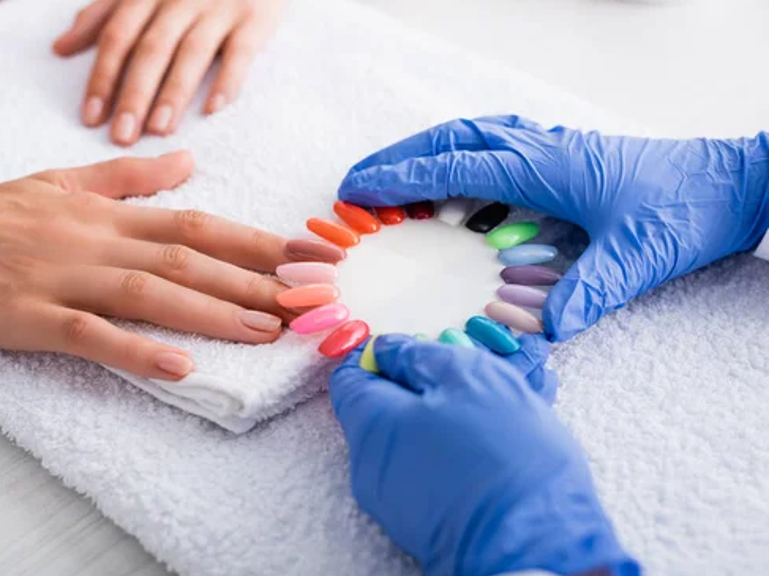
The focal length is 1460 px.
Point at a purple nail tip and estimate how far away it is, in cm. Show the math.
Pixel: (529, 275)
Opposite edges: (499, 273), (561, 276)
Size in pixels = sqrt((561 - 499)**2 + (276 - 273)**2) = 62 px
Real size ~ 2.5 cm
Distance from the camera = focal length * real size / size in pixels = 1460 * 2.5 / 62 = 58.9 cm
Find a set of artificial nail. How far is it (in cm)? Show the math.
Pixel: (453, 215)
Opposite edges: (280, 294), (555, 272)
Size in pixels = sqrt((555 - 280)**2 + (294 - 272)**2) = 276 px
Real size ~ 11.1 cm
Distance from the camera = focal length * real size / size in pixels = 1460 * 11.1 / 276 = 58.7 cm
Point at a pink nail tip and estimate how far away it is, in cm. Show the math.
Pixel: (319, 319)
Opposite edges: (289, 329), (348, 310)
Size in pixels = sqrt((348 - 289)**2 + (329 - 310)**2) = 62 px
Real size ~ 2.4 cm
Distance from the camera = focal length * real size / size in pixels = 1460 * 2.4 / 62 = 56.5 cm
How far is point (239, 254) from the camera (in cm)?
61.6
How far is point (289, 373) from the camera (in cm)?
56.7
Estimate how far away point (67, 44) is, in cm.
75.5
